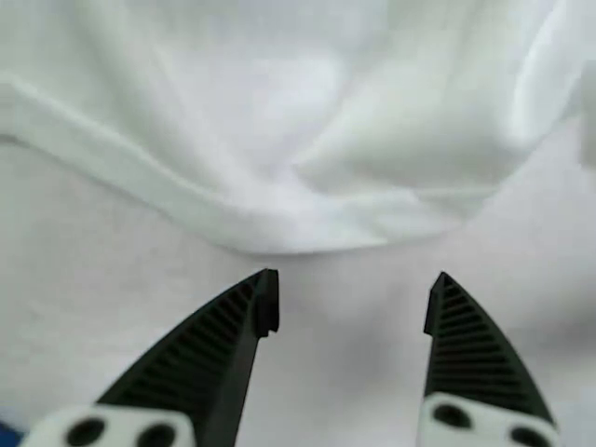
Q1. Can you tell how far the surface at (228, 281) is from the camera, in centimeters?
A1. 17.1 centimeters

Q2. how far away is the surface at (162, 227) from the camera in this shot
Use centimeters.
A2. 15.9 centimeters

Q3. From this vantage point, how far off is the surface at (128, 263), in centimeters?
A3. 16.6 centimeters

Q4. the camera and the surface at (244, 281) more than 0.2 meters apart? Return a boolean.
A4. False

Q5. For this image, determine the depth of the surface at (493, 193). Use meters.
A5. 0.154 meters

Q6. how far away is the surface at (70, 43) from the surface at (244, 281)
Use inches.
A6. 3.6 inches

